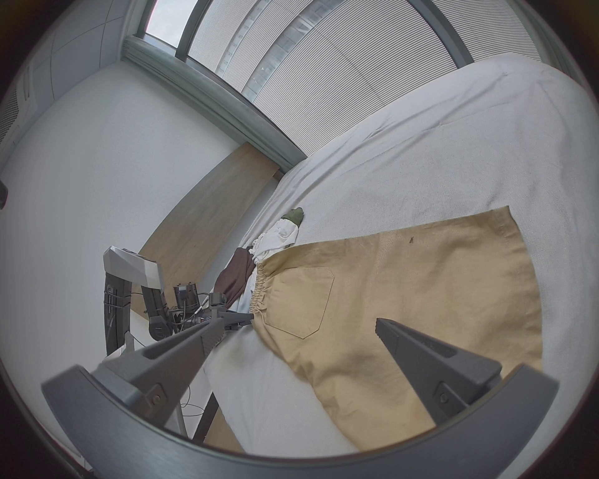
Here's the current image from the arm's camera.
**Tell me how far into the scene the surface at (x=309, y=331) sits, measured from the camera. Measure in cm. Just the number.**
21.8

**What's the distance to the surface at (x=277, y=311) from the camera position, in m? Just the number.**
0.285

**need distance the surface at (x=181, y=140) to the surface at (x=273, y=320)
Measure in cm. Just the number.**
142.9

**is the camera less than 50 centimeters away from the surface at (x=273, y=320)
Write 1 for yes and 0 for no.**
1

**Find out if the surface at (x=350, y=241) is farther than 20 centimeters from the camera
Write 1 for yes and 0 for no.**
1

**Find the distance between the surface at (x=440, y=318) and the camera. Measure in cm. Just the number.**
12.5

